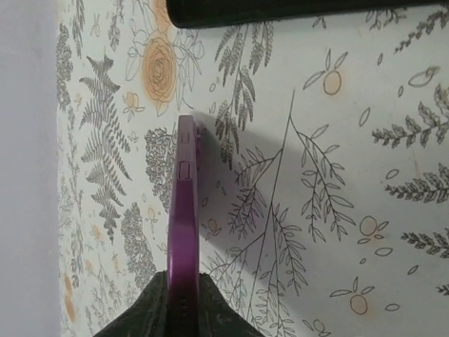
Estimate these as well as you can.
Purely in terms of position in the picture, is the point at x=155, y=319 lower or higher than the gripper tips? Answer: Lower
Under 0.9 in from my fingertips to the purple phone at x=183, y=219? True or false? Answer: False
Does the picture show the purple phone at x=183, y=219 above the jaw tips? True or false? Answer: True
